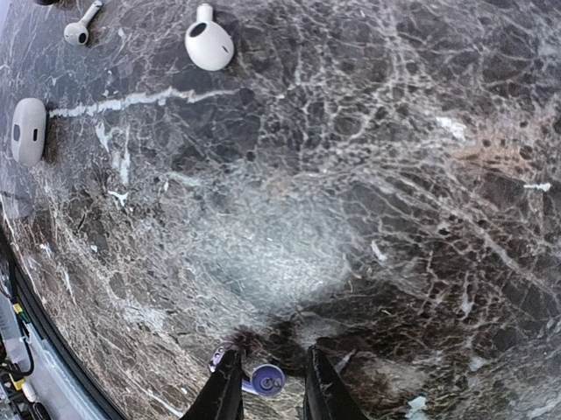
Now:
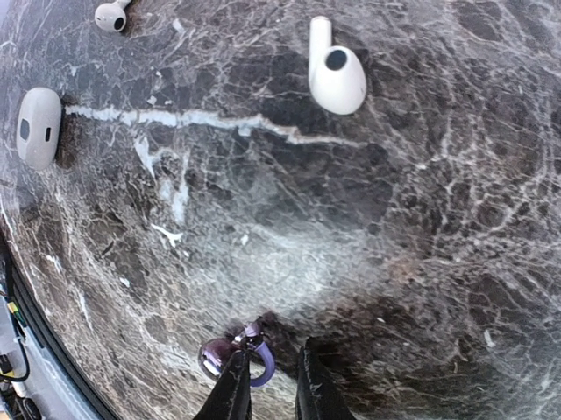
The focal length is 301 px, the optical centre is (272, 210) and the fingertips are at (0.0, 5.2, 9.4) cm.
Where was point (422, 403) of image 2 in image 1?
[328, 331]
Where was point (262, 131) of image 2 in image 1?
[172, 99]
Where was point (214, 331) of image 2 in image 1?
[155, 275]
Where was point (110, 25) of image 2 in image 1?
[76, 40]
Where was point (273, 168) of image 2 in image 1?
[180, 124]
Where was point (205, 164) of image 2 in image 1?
[139, 133]
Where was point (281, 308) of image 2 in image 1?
[196, 241]
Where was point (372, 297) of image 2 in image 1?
[259, 217]
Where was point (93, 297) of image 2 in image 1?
[74, 271]
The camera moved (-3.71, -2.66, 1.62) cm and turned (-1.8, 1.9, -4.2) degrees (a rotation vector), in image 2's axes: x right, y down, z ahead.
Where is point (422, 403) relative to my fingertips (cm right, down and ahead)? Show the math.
Match in image 1: (328, 331)
Lens distortion: too large to triangulate
Estimated depth ≈ 7.8 cm
Right of the camera ≈ 5.0 cm
Down from the camera ≈ 6.5 cm
Offset = (right, down, depth) − fingertips = (5.0, 6.5, 7.8) − (0.0, 5.2, 9.4) = (5.0, 1.3, -1.6) cm
Would closing now pinch that exact spot? maybe
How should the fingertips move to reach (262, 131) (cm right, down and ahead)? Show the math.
Match in image 1: (172, 99)
Lens distortion: too large to triangulate
Estimated depth ≈ 9.2 cm
Right of the camera = (x − centre x) × depth ÷ focal length = (262 − 272) × 9.2 ÷ 301 = -0.3 cm
Down from the camera = (y − centre y) × depth ÷ focal length = (131 − 210) × 9.2 ÷ 301 = -2.4 cm
Offset = (right, down, depth) − fingertips = (-0.3, -2.4, 9.2) − (0.0, 5.2, 9.4) = (-0.3, -7.6, -0.2) cm
Would closing now pinch that exact spot? no
